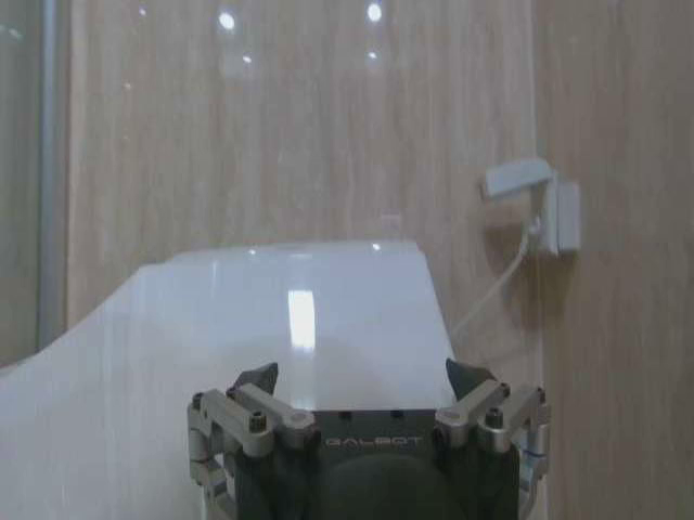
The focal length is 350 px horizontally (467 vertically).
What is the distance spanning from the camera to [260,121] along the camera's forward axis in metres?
0.681

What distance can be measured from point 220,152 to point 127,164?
186mm

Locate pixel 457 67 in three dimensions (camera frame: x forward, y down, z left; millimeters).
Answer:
(676, -298, -210)

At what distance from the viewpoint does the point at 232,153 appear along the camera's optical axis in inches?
26.77

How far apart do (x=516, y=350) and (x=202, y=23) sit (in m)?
0.786

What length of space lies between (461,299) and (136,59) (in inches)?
28.94

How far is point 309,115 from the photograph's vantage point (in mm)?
682

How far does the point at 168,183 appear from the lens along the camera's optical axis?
2.232ft

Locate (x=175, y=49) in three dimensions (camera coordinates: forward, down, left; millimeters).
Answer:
(685, -331, 346)

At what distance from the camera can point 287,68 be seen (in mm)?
682

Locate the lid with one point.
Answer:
(293, 314)

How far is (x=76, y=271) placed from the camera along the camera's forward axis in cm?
68.2

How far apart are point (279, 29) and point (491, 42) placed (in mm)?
418

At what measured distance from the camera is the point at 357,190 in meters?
0.681

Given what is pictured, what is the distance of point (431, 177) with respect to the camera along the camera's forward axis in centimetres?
67.6
